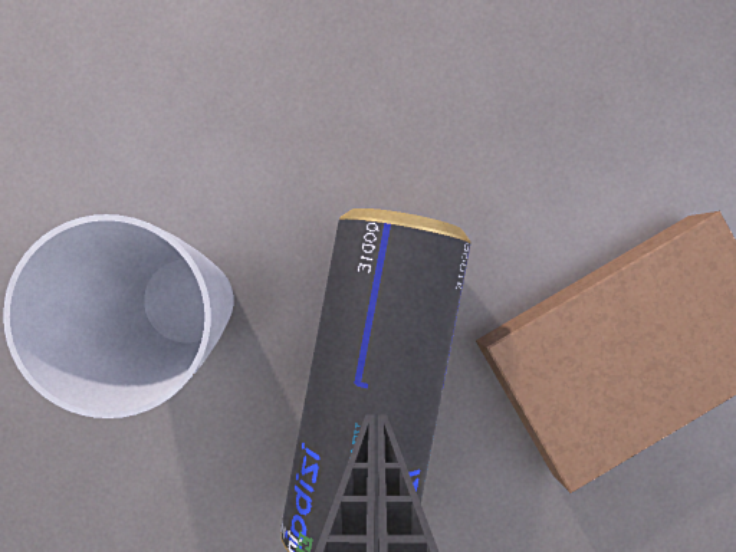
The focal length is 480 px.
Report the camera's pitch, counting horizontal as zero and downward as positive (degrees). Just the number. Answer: 88
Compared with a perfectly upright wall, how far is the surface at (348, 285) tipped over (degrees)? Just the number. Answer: 47
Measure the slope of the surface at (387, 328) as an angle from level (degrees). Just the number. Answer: 4
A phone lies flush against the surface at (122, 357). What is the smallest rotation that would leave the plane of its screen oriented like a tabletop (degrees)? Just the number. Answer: 81
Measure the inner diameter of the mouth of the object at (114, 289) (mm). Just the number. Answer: 57
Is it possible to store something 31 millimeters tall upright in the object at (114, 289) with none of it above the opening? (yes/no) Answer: Yes
